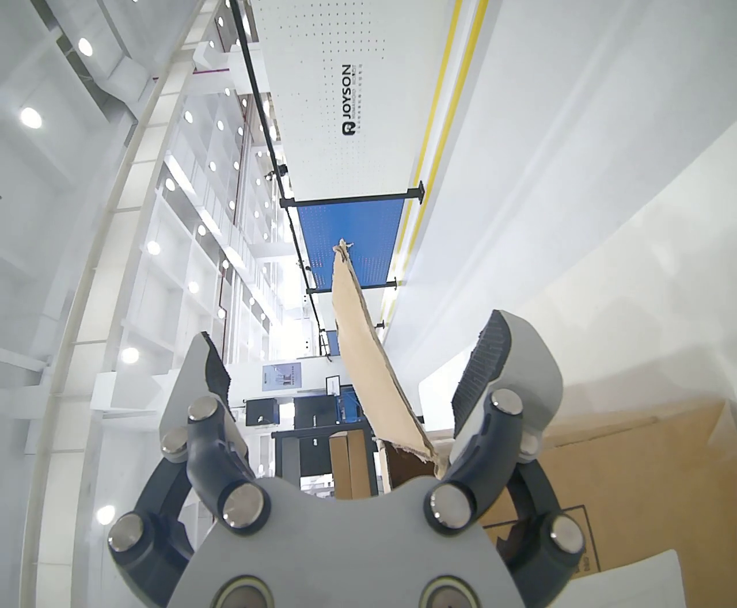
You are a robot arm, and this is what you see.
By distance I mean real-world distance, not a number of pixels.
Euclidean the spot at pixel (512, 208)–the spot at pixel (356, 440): 1126 millimetres
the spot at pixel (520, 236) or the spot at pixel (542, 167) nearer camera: The spot at pixel (542, 167)
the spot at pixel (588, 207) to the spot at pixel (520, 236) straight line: 334 millimetres
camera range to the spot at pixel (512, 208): 1170 millimetres
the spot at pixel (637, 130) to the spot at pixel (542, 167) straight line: 356 millimetres
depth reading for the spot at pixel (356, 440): 948 millimetres
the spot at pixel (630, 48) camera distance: 591 millimetres
